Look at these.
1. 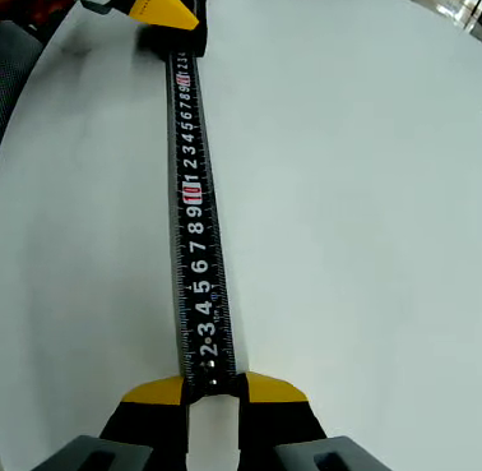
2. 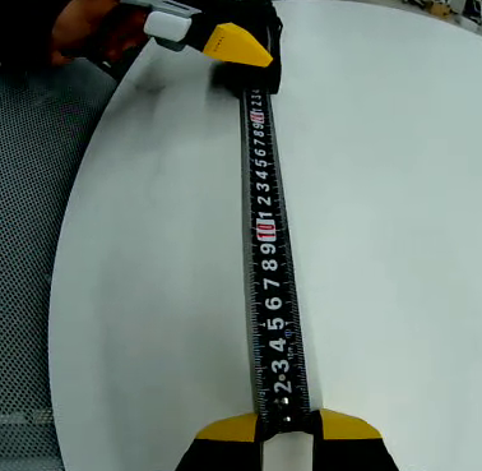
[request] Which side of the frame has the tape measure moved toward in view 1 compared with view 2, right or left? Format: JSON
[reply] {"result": "left"}
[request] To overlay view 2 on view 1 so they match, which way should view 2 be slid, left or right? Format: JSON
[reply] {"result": "left"}
